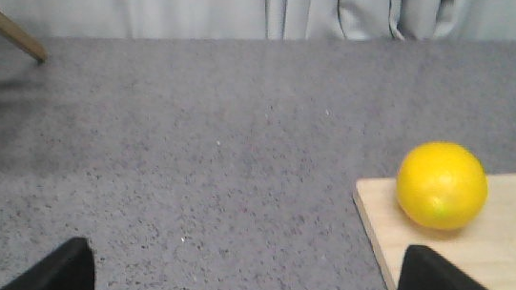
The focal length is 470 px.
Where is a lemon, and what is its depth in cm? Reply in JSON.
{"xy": [442, 180], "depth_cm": 34.7}
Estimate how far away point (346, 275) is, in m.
0.369
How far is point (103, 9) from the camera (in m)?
0.650
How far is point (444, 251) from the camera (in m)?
0.368
